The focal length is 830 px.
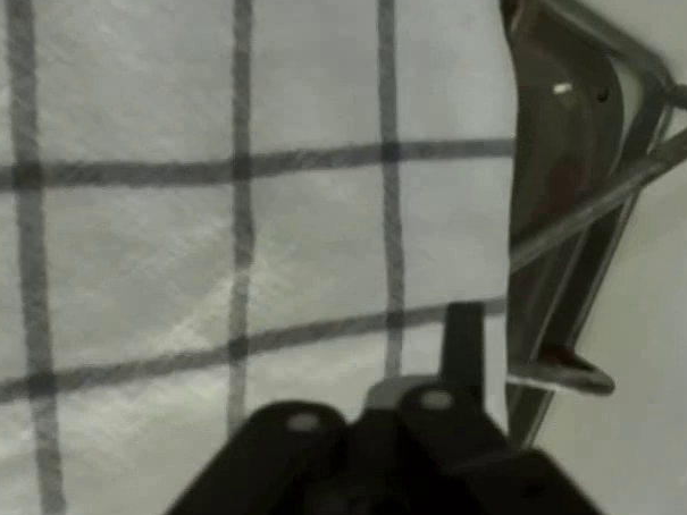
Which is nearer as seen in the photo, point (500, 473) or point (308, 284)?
point (500, 473)

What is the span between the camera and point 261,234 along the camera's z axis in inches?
8.66

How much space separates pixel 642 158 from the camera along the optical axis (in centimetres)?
27.8

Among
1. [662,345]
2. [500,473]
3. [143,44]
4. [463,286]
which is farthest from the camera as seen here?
[662,345]

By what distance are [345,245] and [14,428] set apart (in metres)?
0.091

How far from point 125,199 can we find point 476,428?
0.115 m

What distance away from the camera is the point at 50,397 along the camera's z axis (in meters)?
0.207

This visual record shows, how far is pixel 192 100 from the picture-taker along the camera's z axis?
0.201 meters

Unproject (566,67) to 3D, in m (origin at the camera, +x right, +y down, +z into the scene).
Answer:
(0.070, -0.060, 0.256)

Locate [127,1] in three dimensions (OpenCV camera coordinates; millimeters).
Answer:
(-45, -54, 188)

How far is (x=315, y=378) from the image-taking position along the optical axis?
0.235 metres

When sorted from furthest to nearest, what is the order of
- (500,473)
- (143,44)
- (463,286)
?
1. (463,286)
2. (143,44)
3. (500,473)

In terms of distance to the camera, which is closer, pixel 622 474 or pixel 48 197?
pixel 48 197

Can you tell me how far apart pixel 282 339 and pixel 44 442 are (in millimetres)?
61

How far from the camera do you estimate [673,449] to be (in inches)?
13.58

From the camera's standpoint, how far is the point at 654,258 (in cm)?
30.6

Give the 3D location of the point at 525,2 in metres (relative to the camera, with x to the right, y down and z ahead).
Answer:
(0.053, -0.074, 0.239)

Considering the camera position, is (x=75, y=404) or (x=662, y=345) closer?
(x=75, y=404)

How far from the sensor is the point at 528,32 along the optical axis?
0.245 m

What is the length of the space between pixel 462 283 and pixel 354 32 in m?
0.079

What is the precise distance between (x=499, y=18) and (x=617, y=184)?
75 millimetres

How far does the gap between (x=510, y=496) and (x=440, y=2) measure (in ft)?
0.537

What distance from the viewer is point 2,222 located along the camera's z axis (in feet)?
0.625
